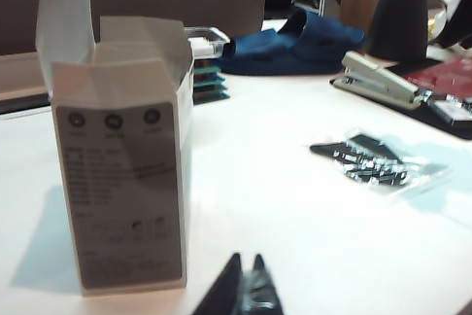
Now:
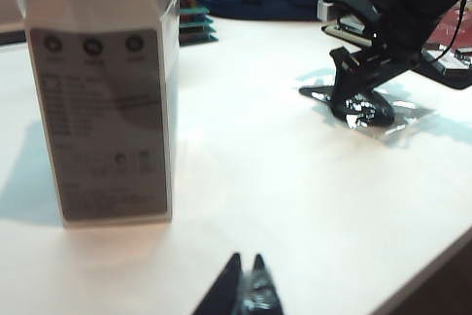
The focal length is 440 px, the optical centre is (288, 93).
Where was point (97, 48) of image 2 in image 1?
[117, 122]
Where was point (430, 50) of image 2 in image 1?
[438, 101]
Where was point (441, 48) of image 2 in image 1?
[448, 98]
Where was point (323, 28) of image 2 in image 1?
[332, 82]
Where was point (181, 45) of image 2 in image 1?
[194, 104]
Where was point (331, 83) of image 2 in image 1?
[341, 139]
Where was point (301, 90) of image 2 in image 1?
[312, 148]
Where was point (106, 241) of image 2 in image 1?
[122, 309]
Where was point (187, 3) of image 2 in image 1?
[200, 63]
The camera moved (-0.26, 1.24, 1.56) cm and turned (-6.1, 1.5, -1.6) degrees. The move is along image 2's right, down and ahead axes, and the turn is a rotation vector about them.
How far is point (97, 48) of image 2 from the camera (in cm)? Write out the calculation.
Same point in image 1: (117, 122)
Lens distortion: small
Corrected for the turn = (117, 122) rotated by (6.1, -1.5, 1.6) degrees = (104, 70)
Shift in y = 70 - 48 = 22 px
Pixels from centre = 70 - 93 = -23 px
Depth = (focal length * move down - pixels from centre * move ahead) / shift = (440 * 1.24 - (-23) * 1.56) / 22 = (545.6 - (-35.88)) / 22 = 581.48 / 22 = 26.4 cm
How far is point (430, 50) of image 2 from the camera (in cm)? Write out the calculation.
Same point in image 1: (438, 101)
Lens distortion: small
Corrected for the turn = (438, 101) rotated by (6.1, -1.5, 1.6) degrees = (426, 58)
Shift in y = 58 - 50 = 8 px, too small to triangulate
Depth by eye: about 73.8 cm
